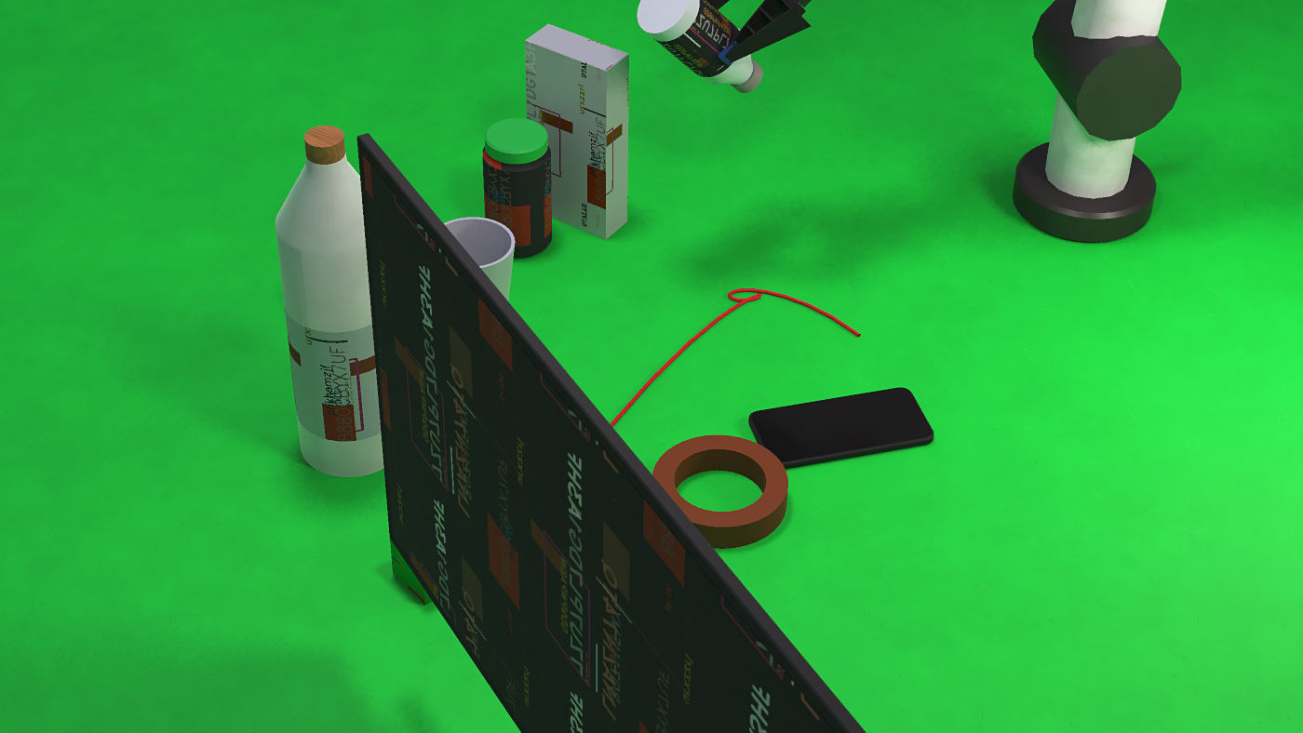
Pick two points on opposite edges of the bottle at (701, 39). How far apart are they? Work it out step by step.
Physical size ≈ 5.4 cm
Opposite edges: (682, 63), (722, 15)
Size in the image = √((722 - 682)² + (63 - 15)²) = 62 px
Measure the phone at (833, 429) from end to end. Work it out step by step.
Physical size ≈ 14.9 cm
Opposite edges: (757, 442), (923, 414)
Size in the image = √((923 - 757)² + (442 - 414)²) = 168 px
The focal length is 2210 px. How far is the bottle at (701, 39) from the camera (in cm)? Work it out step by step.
Depth = focal length × physical size / size in the image = 2210 × 5.4 / 62 = 192.5 cm
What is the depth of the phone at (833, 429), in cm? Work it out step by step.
Depth = focal length × physical size / size in the image = 2210 × 14.9 / 168 = 196.0 cm
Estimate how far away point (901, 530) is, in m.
1.803
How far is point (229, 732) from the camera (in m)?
1.626
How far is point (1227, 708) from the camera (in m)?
1.660
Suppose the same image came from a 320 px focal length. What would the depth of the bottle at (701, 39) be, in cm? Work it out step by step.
Depth = focal length × physical size / size in the image = 320 × 5.4 / 62 = 27.9 cm
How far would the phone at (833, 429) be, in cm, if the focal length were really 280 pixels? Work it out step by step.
Depth = focal length × physical size / size in the image = 280 × 14.9 / 168 = 24.8 cm
